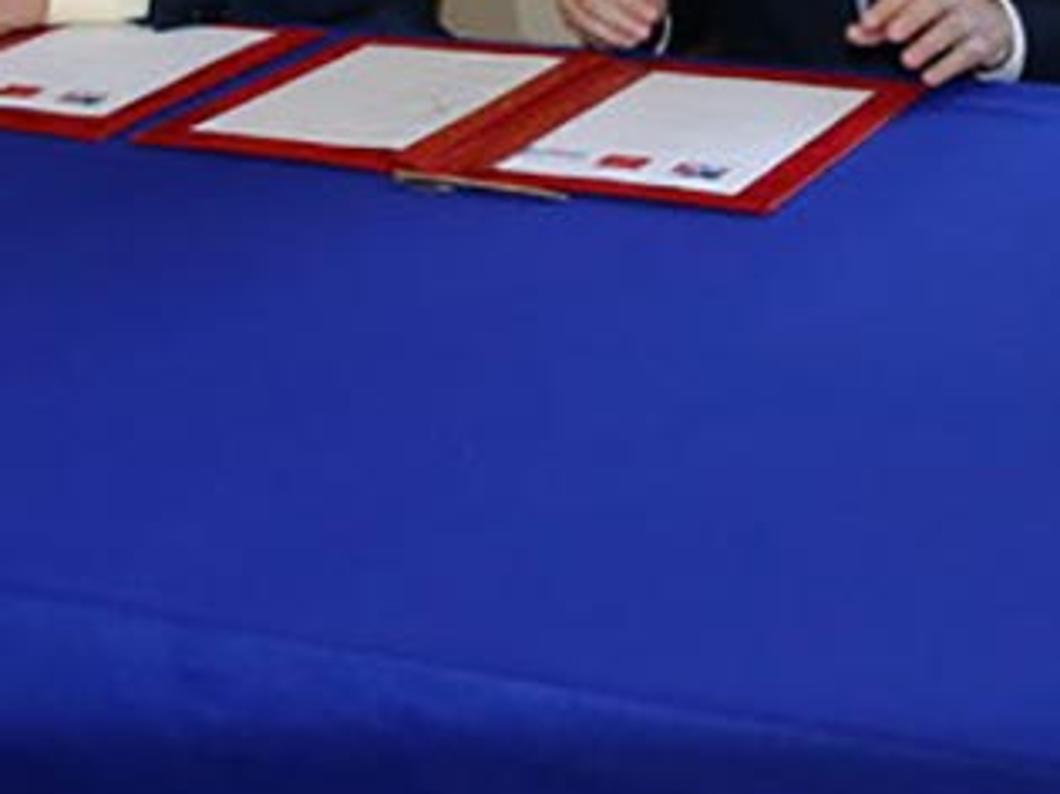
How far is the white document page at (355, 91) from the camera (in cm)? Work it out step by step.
Edges: (192, 130), (561, 59)
Real span ≈ 28.2 cm
Apparent span = √((561 − 192)² + (130 − 59)²) = 376 px
Focal length ≈ 3530 px
Distance from the camera = focal length × real span ÷ apparent span = 3530 × 28.2 ÷ 376 = 264.8 cm
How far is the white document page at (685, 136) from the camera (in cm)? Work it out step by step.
Edges: (493, 169), (879, 96)
Real span ≈ 27.9 cm
Apparent span = √((879 − 493)² + (169 − 96)²) = 393 px
Distance from the camera = focal length × real span ÷ apparent span = 3530 × 27.9 ÷ 393 = 250.6 cm
